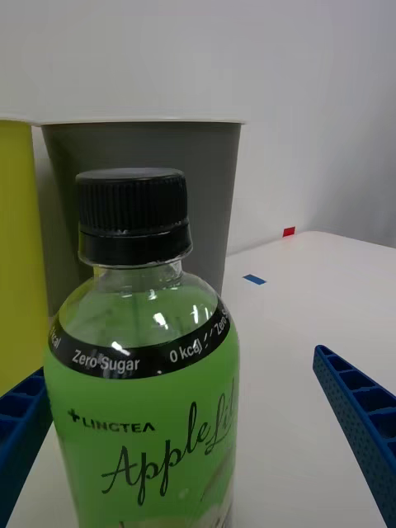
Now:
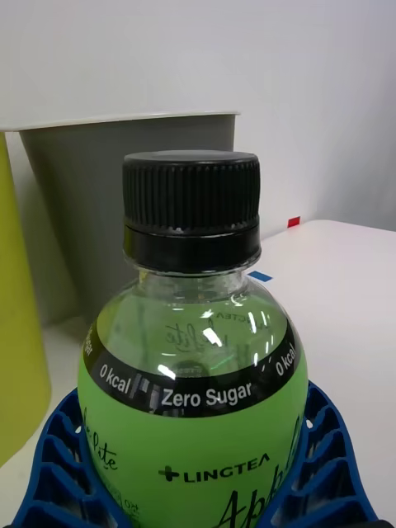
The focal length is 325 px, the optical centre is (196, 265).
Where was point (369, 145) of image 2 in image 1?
[364, 163]
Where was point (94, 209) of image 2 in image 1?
hidden
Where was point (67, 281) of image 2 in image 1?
[69, 273]
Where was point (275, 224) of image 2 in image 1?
[271, 233]
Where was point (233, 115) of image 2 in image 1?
[238, 124]
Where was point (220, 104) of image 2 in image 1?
[225, 114]
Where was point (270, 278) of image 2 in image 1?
[263, 282]
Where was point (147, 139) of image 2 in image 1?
[160, 141]
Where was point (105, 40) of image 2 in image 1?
[121, 48]
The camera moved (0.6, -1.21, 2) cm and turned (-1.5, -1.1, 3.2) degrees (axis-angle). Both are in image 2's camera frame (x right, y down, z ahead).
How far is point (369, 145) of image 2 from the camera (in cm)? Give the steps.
Same point in image 1: (364, 163)
Lens distortion: small
With the camera's turn undone = (364, 163) rotated by (1.5, 1.1, -3.2) degrees = (367, 143)
Parallax in x = 367 − 369 = -2 px, too small to triangulate
Depth ≈ 79.7 cm
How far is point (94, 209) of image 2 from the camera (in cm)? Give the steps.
Same point in image 1: hidden, so can't triangulate
Depth ≈ 25.5 cm
